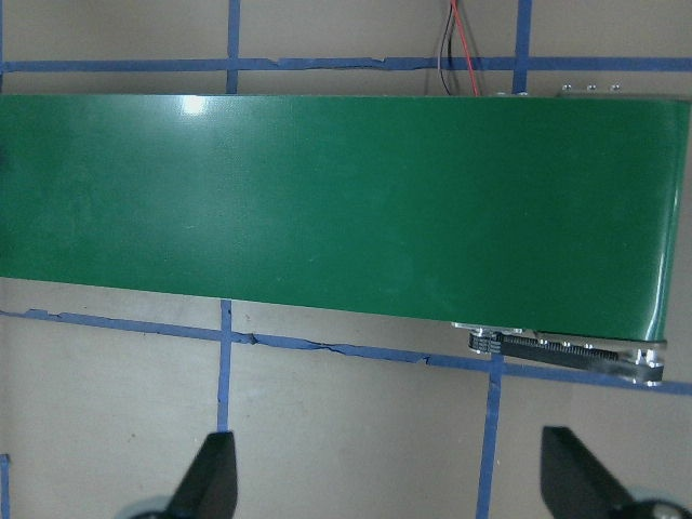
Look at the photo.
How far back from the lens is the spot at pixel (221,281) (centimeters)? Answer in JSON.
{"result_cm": 37.3}
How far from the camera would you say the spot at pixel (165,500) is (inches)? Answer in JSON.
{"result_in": 19.3}
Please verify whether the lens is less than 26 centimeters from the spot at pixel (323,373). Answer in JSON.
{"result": false}
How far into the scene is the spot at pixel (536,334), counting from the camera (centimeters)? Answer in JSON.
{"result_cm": 33.4}
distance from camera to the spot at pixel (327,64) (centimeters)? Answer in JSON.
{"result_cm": 41.4}
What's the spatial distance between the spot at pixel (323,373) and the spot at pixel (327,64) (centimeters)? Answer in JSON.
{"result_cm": 26.5}
